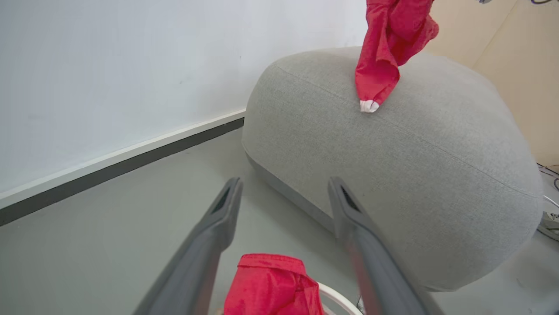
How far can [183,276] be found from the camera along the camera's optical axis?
6.1cm

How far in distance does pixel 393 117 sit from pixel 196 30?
47.6 cm

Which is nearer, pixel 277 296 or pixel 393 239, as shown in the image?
pixel 277 296

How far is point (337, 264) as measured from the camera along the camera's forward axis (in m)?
0.49

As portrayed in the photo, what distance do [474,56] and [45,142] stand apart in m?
1.74

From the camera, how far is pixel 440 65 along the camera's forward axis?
1.845 ft

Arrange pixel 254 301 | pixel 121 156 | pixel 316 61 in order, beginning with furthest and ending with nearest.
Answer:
1. pixel 121 156
2. pixel 316 61
3. pixel 254 301

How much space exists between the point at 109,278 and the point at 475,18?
174.1 cm

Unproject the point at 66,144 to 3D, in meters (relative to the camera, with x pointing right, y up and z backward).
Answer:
(-0.432, 0.049, -0.406)

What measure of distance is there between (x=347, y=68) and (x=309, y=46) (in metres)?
0.55

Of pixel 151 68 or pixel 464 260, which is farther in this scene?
pixel 151 68

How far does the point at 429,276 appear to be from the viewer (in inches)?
14.16

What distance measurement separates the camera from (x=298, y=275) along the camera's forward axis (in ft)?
0.92

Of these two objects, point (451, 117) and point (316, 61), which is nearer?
point (451, 117)

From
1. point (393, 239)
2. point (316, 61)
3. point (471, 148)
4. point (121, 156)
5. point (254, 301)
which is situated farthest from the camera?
point (121, 156)

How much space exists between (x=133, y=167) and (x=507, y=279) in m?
1.02

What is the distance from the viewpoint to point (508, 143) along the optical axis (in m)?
0.32

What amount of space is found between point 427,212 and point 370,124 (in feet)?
0.53

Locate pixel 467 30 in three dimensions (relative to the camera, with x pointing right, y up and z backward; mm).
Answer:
(978, 724, -1055)

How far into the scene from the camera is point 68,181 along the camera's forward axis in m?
0.44

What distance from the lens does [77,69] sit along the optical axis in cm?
35.8

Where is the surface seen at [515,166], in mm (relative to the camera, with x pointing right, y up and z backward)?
(345, 3, -295)

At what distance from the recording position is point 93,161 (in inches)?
18.23
